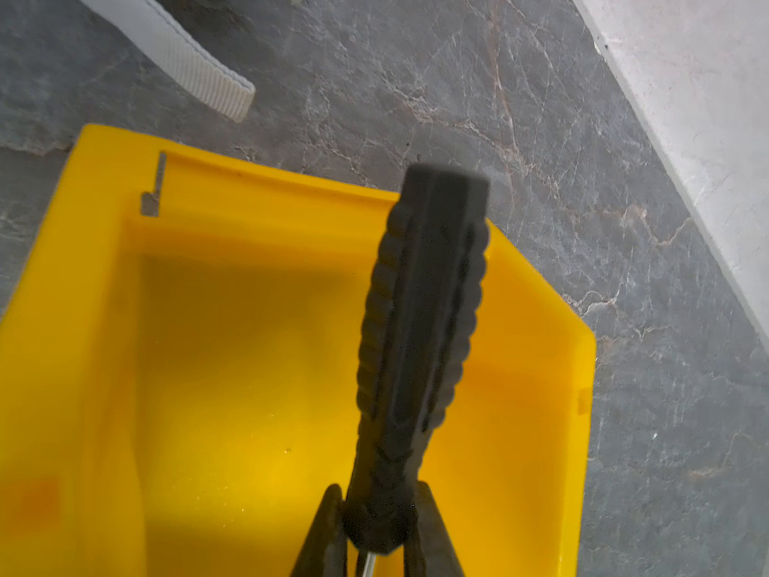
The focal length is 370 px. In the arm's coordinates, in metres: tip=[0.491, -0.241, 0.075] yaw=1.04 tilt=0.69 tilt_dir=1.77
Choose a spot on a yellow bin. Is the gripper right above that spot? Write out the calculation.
Yellow bin: at (45, 384)
Spot straight below the gripper: (296, 436)
Offset right in the image ≈ -0.059 m
Offset up in the image ≈ 0.042 m
Image right, in the arm's axes = (cos(yaw), sin(yaw)) = (cos(1.04), sin(1.04)) = (0.506, 0.862)
Image up, in the arm's axes = (-sin(yaw), cos(yaw)) = (-0.862, 0.506)
Move = offset right × image right + offset up × image up = -0.059 × (0.506, 0.862) + 0.042 × (-0.862, 0.506) = (-0.066, -0.030) m
Goal = tip + move = (0.491, -0.241) + (-0.066, -0.030) = (0.425, -0.271) m
Length of the move = √((-0.066)² + (-0.030)²) = 0.072 m
Lined up (within 0.02 m)? 0.072 ≥ 0.02, so no
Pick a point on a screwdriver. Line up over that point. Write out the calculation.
Screwdriver: at (421, 325)
Spot straight below the gripper: (296, 436)
Offset right in the image ≈ -0.008 m (measured in the arm's xy plane; from this camera angle, the point appears right of the landing spot)
Offset up in the image ≈ 0.047 m
Image right, in the arm's axes = (cos(yaw), sin(yaw)) = (cos(1.04), sin(1.04)) = (0.506, 0.862)
Image up, in the arm's axes = (-sin(yaw), cos(yaw)) = (-0.862, 0.506)
Move = offset right × image right + offset up × image up = -0.008 × (0.506, 0.862) + 0.047 × (-0.862, 0.506) = (-0.045, 0.017) m
Goal = tip + move = (0.491, -0.241) + (-0.045, 0.017) = (0.446, -0.224) m
Length of the move = √((-0.045)² + 0.017²) = 0.048 m
Lined up to begin with (within 0.02 m)? 0.048 ≥ 0.02, so no
